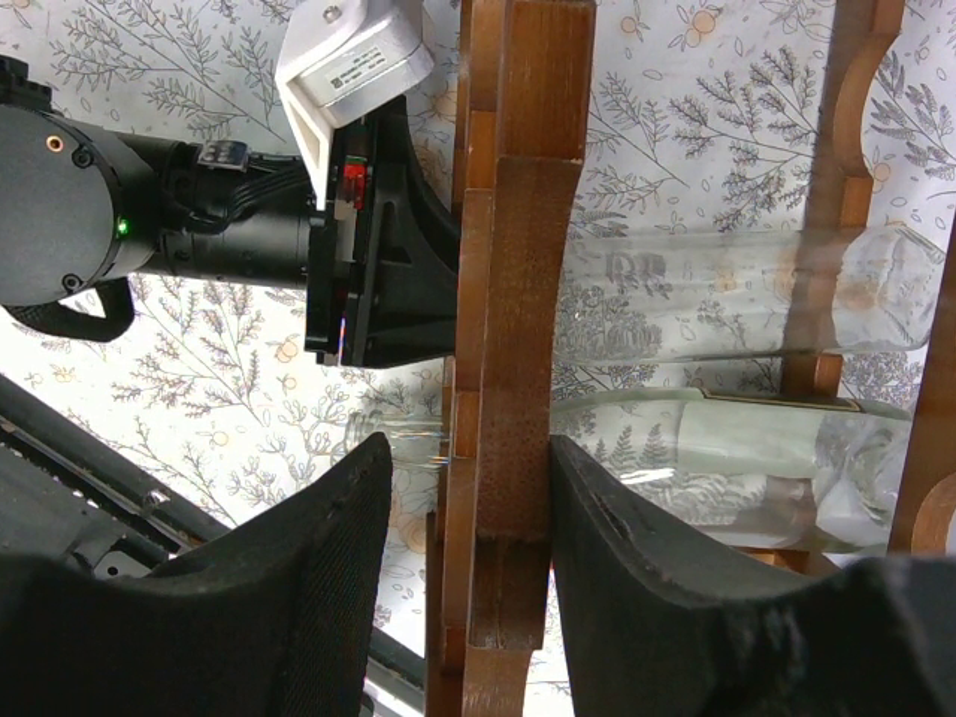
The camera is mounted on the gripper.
Need to know: does aligning with the bottle seen at (x=692, y=298) require a leftward move of the jaws? Answer: No
After going 90 mm forward, am I still short of the bottle seen at (x=692, y=298)? Answer: Yes
